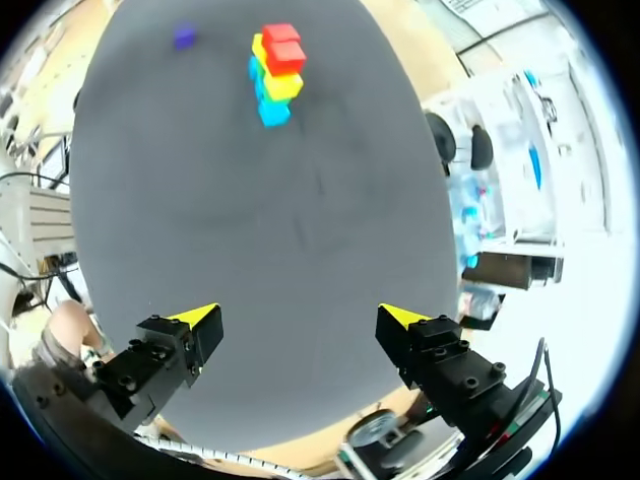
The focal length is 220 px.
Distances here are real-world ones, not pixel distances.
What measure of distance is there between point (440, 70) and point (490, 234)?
6.044 feet

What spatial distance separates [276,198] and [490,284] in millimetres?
1875

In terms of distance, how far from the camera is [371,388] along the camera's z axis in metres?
0.343

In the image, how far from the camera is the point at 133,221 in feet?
0.654

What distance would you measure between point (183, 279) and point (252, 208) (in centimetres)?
12.9

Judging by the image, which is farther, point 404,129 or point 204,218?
point 404,129

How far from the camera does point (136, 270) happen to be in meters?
0.203

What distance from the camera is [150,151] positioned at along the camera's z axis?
0.659ft

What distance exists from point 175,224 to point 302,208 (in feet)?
0.548

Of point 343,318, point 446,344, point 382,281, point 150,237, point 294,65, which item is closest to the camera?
point 446,344

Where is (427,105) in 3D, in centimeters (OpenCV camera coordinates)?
(84.8, -103.0, 126.9)

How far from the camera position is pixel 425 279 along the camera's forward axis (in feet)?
1.204

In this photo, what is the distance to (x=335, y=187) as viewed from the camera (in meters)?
0.294

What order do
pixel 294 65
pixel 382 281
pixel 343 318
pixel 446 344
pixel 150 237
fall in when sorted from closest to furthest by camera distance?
pixel 446 344, pixel 294 65, pixel 150 237, pixel 343 318, pixel 382 281

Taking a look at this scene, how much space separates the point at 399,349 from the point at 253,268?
0.214 m

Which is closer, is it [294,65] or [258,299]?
[294,65]

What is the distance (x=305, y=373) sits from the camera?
0.959 ft

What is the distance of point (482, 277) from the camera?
1.350 m

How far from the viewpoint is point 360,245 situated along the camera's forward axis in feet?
1.024

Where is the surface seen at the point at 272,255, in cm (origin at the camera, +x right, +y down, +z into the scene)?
(-6.0, 2.0, 26.8)

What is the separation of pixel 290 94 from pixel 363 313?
1.046 feet

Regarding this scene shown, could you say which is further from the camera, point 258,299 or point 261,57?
point 258,299

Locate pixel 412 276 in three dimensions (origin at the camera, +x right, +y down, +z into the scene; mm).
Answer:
(166, 66, 355)
